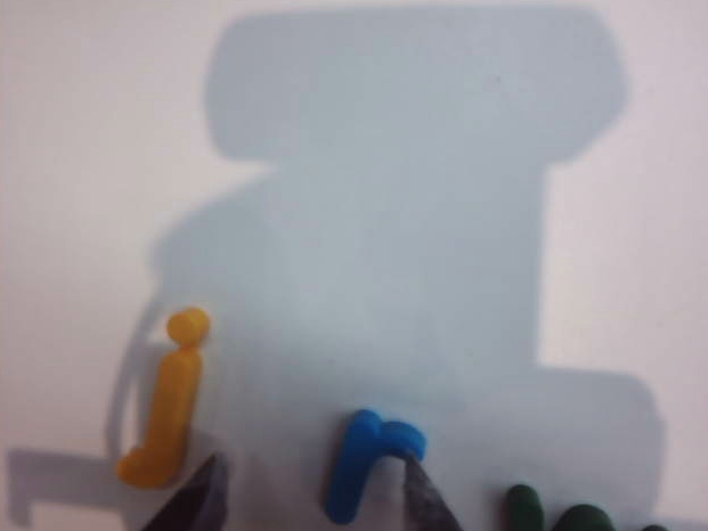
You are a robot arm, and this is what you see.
Input: Which one is farther, camera-wise: the spot at pixel (597, 30) or the spot at pixel (74, 393)? Answer in JSON.
Output: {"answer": "spot at pixel (74, 393)"}
Input: How far away from the viewer does the yellow letter seen at (172, 402) sit? (Unit: cm) Answer in JSON.
Output: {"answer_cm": 11.0}
Input: How far off is the spot at pixel (213, 317) from whoever took this picture? (Unit: cm) Answer in JSON.
Output: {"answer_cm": 11.3}
Input: How much distance separates the camera from the spot at pixel (291, 436)? (Unit: cm) Answer in JSON.
Output: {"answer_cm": 11.3}
